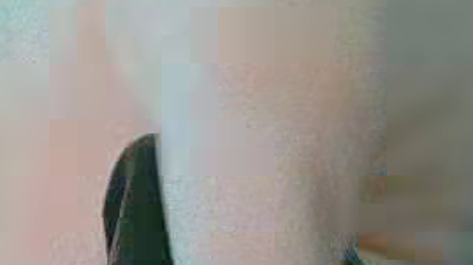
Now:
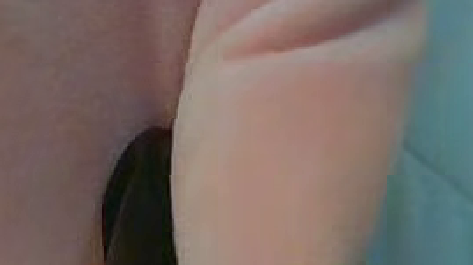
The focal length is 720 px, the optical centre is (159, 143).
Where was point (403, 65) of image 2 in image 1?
moved
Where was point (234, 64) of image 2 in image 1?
moved
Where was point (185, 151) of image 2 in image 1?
moved
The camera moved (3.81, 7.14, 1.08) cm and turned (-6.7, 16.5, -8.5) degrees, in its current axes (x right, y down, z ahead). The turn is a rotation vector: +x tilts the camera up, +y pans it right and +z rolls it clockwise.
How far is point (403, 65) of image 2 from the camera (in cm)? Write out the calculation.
In image 1: it moved, so can't triangulate
Estimated depth ≈ 8.2 cm
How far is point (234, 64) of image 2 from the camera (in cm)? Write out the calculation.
In image 1: it moved, so can't triangulate
Estimated depth ≈ 7.7 cm
